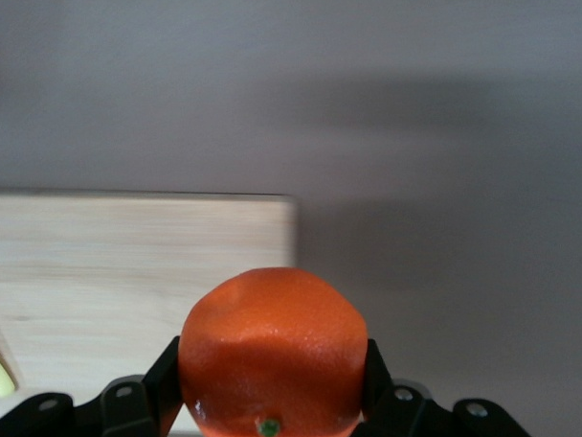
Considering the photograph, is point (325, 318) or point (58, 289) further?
point (58, 289)

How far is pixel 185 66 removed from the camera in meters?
0.24

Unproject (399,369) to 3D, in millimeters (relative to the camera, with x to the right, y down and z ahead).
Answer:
(98, 136, 328)

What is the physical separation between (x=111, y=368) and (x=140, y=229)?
0.471ft

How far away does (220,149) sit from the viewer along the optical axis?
0.26 m

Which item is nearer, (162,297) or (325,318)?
(325,318)

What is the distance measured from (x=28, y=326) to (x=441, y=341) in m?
0.35

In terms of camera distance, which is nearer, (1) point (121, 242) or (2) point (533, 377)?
(1) point (121, 242)

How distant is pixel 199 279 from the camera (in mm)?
285

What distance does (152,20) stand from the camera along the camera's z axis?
23.0 cm

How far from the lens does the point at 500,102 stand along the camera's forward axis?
0.792ft

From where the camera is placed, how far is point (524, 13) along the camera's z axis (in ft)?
0.73

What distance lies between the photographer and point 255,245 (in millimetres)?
273

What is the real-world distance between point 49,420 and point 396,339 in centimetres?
27.2

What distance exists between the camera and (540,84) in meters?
0.24

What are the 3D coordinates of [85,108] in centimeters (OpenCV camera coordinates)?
(-13.8, -7.3, 25.1)

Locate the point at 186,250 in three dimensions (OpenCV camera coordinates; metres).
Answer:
(-0.077, 0.024, 0.276)

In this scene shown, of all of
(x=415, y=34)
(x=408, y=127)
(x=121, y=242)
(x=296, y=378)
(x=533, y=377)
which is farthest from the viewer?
(x=533, y=377)

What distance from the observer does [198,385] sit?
0.408ft

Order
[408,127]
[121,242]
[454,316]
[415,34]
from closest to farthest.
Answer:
[415,34], [408,127], [121,242], [454,316]

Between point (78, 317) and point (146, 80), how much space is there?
0.20 m

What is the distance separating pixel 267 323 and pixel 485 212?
0.21 meters

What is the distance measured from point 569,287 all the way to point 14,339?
0.46 m
